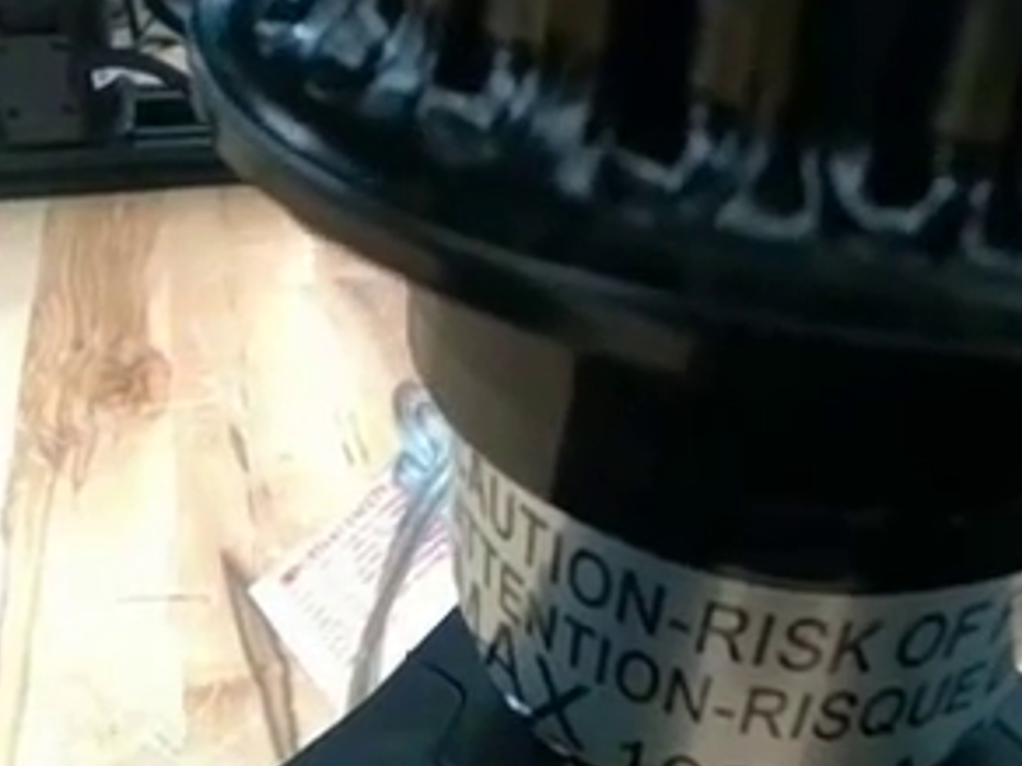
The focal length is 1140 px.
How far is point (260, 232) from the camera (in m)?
0.388
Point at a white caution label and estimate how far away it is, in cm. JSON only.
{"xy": [757, 697], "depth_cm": 5.6}
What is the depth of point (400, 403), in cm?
32.0
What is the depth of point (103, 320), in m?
0.342
